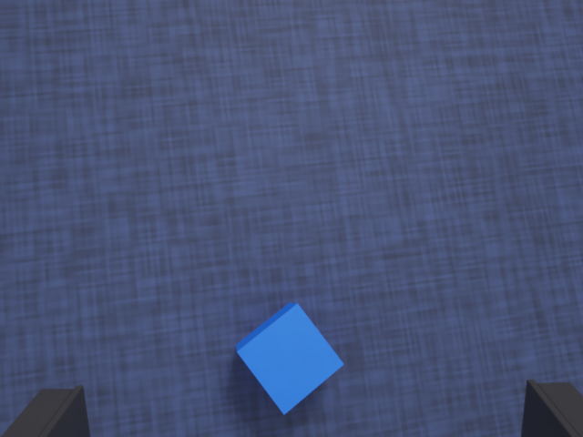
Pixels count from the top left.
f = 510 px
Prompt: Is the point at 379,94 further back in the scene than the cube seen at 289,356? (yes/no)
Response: yes

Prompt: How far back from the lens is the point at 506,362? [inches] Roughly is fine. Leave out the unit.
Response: 11

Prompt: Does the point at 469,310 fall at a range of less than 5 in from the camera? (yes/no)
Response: no

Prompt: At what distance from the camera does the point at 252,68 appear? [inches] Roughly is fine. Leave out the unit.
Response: 11

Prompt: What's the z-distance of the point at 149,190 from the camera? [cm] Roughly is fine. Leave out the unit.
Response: 27

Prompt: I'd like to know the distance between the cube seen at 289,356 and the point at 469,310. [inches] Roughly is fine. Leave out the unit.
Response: 4

